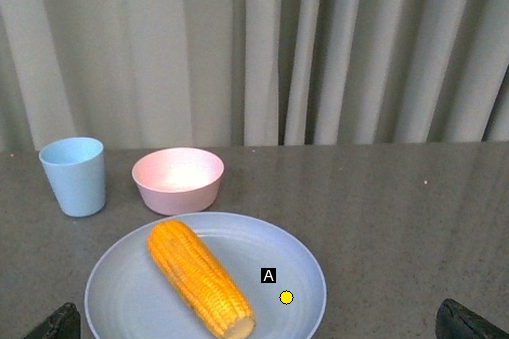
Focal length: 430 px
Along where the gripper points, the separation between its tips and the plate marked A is 248 mm.
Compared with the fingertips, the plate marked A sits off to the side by 54 mm to the right.
